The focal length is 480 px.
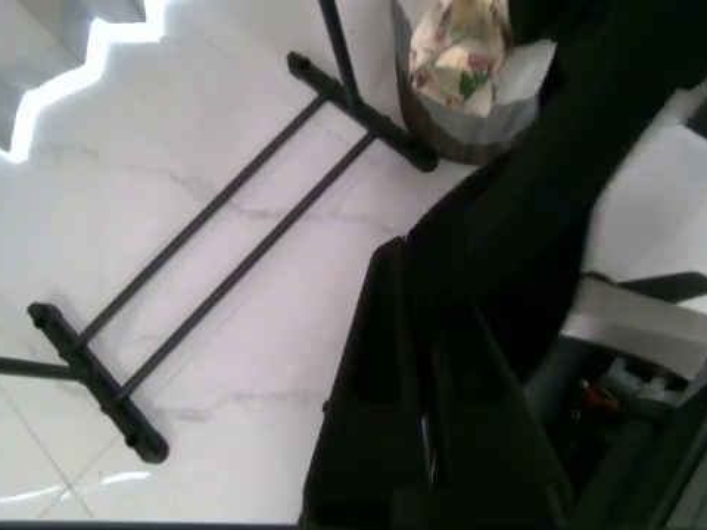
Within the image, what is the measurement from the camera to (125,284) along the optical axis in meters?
0.947

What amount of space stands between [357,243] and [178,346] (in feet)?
1.247

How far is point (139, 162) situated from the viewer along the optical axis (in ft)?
3.374

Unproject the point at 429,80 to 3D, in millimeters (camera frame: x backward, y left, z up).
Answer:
(-479, -76, 186)

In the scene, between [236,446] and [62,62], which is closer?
[236,446]

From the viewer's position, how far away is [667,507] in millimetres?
258

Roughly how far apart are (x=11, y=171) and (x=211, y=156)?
0.452 metres

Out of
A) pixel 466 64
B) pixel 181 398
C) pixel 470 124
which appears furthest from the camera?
pixel 181 398

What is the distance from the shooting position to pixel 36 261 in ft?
3.241

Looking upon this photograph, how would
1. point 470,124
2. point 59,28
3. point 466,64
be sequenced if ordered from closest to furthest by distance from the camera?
point 466,64 → point 470,124 → point 59,28

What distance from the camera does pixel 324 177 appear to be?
0.953 m

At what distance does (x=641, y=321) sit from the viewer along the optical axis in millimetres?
532

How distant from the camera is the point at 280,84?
1040 millimetres

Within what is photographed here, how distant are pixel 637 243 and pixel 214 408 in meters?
0.783

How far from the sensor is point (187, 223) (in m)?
0.969

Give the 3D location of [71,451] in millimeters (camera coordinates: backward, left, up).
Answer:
(-865, 505, -334)

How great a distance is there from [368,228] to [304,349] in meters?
0.252

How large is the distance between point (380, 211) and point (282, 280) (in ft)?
0.744

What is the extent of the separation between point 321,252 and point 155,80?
1.894 feet

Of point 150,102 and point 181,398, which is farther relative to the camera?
point 150,102

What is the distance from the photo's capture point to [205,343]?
2.904 feet

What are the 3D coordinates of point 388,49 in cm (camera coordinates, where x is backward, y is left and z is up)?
(-103.0, -7.4, 46.5)
